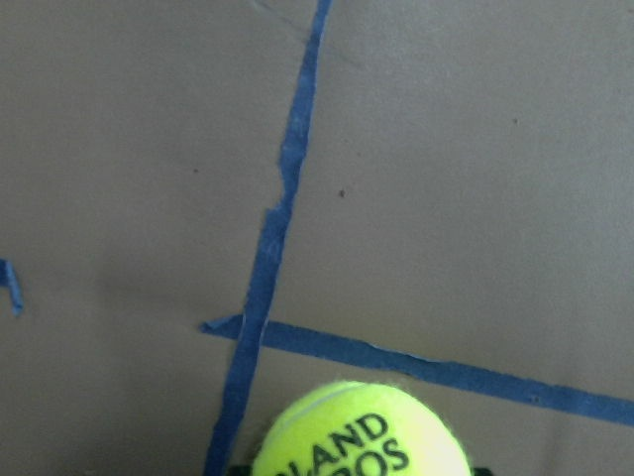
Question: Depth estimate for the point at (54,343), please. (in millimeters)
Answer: 168 millimetres

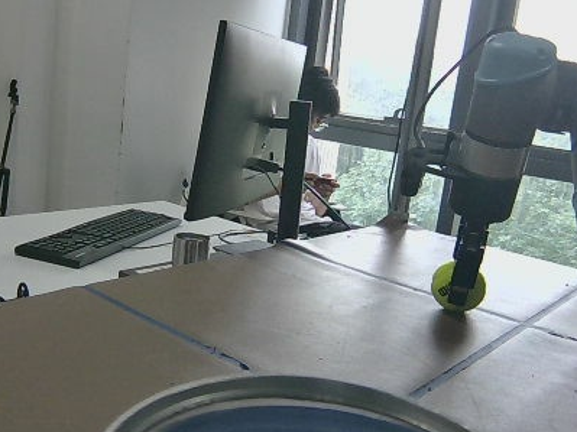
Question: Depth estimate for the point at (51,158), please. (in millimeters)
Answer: 2648 millimetres

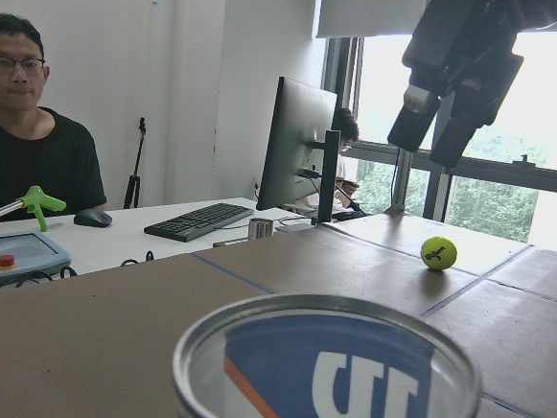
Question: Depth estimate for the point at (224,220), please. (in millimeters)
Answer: 1435 millimetres

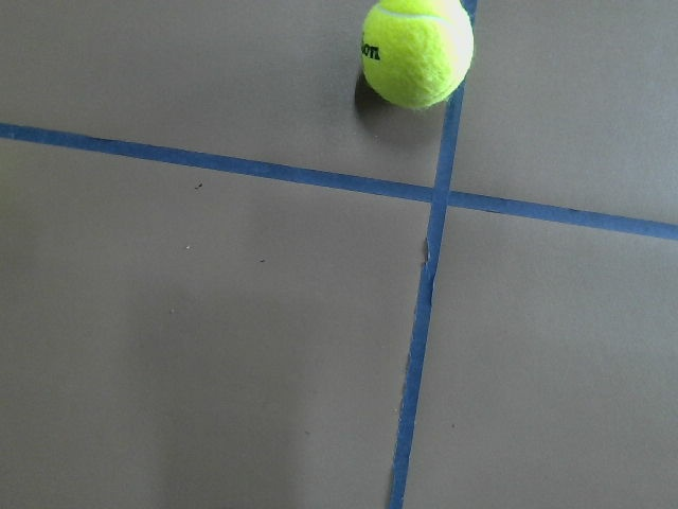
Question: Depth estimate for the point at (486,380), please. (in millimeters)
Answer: 320 millimetres

